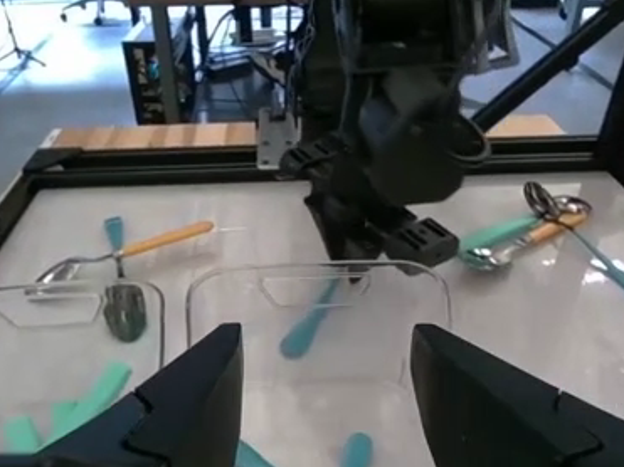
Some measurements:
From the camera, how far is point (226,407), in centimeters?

8.5cm

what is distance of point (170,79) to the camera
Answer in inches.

78.7in

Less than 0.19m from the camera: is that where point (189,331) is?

No

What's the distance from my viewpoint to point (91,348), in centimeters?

44.3cm

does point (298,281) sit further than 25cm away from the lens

Yes

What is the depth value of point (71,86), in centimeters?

341.2cm

